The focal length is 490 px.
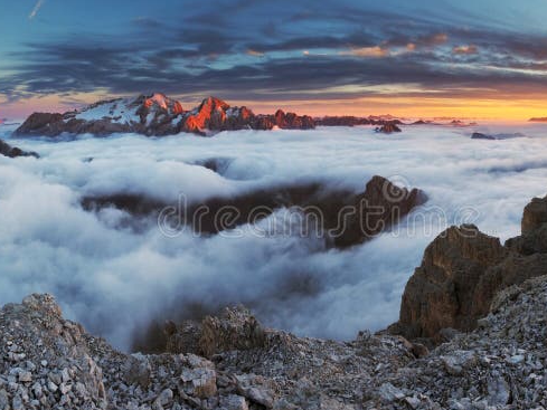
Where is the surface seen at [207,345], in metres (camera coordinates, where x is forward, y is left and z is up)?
(23.45, 3.01, -6.59)

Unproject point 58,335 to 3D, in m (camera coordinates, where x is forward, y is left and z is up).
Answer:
(13.60, 5.57, -3.44)

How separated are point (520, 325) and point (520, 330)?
0.38 metres

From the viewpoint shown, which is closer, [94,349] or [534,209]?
[94,349]

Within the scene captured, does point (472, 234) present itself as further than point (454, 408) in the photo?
Yes

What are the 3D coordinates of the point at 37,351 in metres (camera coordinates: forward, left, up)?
(11.77, 5.28, -3.32)

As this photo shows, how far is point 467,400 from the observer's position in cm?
1144

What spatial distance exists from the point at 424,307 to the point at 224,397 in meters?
45.3

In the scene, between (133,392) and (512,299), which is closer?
(133,392)

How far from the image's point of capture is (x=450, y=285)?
51.8 meters

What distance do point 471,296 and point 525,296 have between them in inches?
1304

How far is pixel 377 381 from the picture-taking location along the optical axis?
13.9 meters

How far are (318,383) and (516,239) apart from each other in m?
46.6

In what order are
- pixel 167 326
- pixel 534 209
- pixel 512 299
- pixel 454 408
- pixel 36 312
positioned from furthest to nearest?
pixel 534 209 > pixel 167 326 > pixel 512 299 > pixel 36 312 > pixel 454 408

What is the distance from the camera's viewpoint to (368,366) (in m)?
19.6

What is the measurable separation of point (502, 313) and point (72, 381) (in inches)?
592

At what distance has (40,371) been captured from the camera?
11.0 metres

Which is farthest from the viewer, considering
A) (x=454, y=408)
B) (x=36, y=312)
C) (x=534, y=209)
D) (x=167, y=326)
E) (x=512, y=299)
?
(x=534, y=209)

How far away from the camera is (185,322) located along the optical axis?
2949cm

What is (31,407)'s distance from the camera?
1020 cm

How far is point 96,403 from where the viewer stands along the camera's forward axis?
11143 mm

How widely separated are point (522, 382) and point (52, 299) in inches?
539

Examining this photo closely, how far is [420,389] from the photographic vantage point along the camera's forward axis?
1266 centimetres
